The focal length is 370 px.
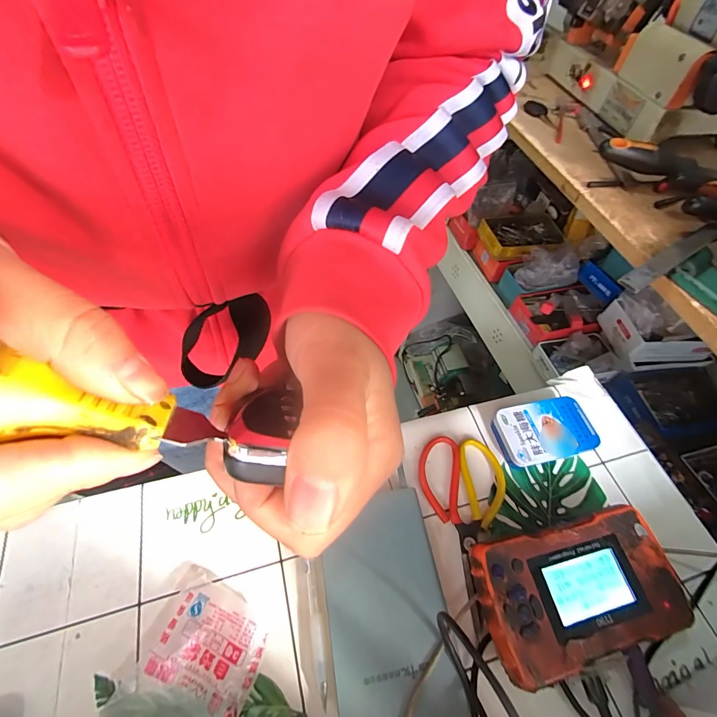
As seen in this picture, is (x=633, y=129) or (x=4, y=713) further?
(x=633, y=129)

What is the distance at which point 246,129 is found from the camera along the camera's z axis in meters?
0.128

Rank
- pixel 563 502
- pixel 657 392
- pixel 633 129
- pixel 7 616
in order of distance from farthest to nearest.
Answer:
pixel 657 392, pixel 633 129, pixel 563 502, pixel 7 616

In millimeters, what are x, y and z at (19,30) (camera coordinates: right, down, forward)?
(-81, -78, 89)

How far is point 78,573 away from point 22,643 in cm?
5.2

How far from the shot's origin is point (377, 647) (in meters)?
0.294

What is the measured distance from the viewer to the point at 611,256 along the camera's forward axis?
657mm

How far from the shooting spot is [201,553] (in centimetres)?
33.5

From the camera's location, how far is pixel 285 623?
310 mm

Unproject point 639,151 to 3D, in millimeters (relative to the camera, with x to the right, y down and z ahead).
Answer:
(315, -232, 416)

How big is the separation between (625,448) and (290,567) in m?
0.388

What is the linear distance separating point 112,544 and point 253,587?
13.6 centimetres

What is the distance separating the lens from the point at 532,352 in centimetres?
63.9

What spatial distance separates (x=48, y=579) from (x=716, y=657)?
0.571 meters

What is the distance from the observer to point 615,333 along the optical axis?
0.613 meters

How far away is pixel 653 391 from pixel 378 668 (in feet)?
2.070

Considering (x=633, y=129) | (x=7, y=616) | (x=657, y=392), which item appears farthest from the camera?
(x=657, y=392)

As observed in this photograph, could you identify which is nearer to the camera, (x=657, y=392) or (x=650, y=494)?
(x=650, y=494)

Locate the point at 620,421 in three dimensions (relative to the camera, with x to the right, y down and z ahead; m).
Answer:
(0.312, 0.074, 0.441)

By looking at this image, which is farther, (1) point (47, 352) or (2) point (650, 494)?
(2) point (650, 494)

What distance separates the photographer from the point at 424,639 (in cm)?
29.7

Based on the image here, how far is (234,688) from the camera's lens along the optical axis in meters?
0.271

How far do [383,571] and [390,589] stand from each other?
0.048 feet
